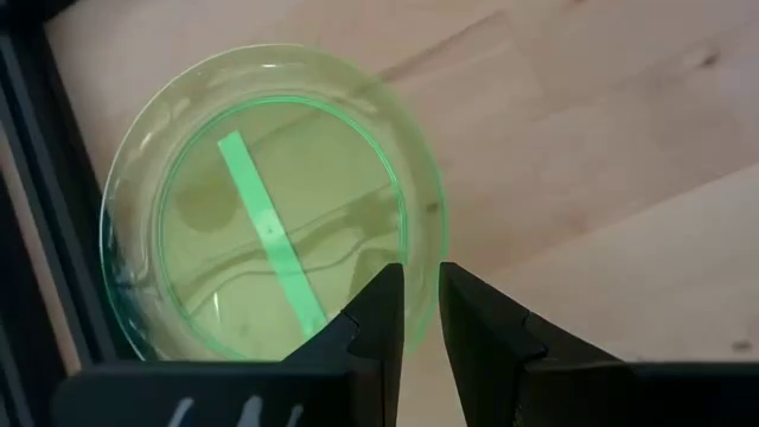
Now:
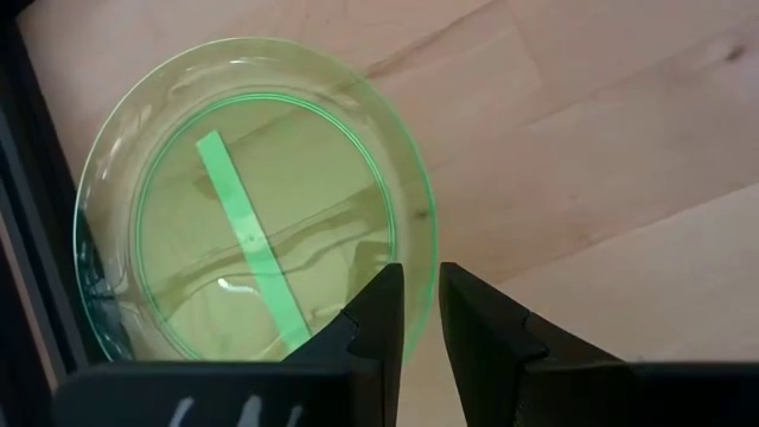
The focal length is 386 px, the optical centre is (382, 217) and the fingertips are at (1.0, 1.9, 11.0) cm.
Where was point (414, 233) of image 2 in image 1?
[425, 226]
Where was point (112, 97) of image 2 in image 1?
[135, 101]
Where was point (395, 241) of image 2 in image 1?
[406, 237]
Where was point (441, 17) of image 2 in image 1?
[449, 27]
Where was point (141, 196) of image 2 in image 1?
[164, 191]
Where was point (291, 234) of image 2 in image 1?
[309, 227]
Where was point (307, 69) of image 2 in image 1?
[327, 74]
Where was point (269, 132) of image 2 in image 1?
[289, 132]
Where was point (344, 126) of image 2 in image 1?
[361, 127]
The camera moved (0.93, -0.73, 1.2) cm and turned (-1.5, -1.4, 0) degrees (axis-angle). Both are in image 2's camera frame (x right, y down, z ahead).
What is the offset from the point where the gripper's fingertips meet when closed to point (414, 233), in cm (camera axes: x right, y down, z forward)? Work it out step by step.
In image 1: (425, 226)
Lens distortion: small
Corrected for the turn = (425, 226) rotated by (1.5, 1.4, 0) degrees = (435, 216)
Shift in x = 435 - 414 = 21 px
Pixels from centre = 435 - 382 = 53 px
Depth = (focal length × move right - pixels from centre × move ahead) / shift = (386 × 0.93 - 53 × 1.2) / 21 = (358.98 - 63.6) / 21 = 295.38 / 21 = 14.1 cm
Right of the camera = (x - centre x) × depth / focal length = (414 - 382) × 14.1 / 386 = 1.2 cm
Down from the camera = (y - centre y) × depth / focal length = (233 - 217) × 14.1 / 386 = 0.6 cm
From the fingertips = (right, down, depth) - fingertips = (1.2, 0.6, 14.1) - (1.0, 1.9, 11.0) = (0.2, -1.3, 3.1) cm
If I closed now, would that point be between the fingertips? no
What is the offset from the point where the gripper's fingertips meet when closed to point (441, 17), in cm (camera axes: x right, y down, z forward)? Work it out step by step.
In image 1: (449, 27)
Lens distortion: small
Corrected for the turn = (449, 27) rotated by (1.5, 1.4, 0) degrees = (460, 13)
Shift in x = 460 - 441 = 19 px
Pixels from centre = 460 - 382 = 78 px
Depth = (focal length × move right - pixels from centre × move ahead) / shift = (386 × 0.93 - 78 × 1.2) / 19 = (358.98 - 93.6) / 19 = 265.38 / 19 = 14.0 cm
Right of the camera = (x - centre x) × depth / focal length = (441 - 382) × 14.0 / 386 = 2.1 cm
Down from the camera = (y - centre y) × depth / focal length = (17 - 217) × 14.0 / 386 = -7.3 cm
From the fingertips = (right, down, depth) - fingertips = (2.1, -7.3, 14.0) - (1.0, 1.9, 11.0) = (1.1, -9.2, 3.0) cm
If I closed now, would that point be between the fingertips? no
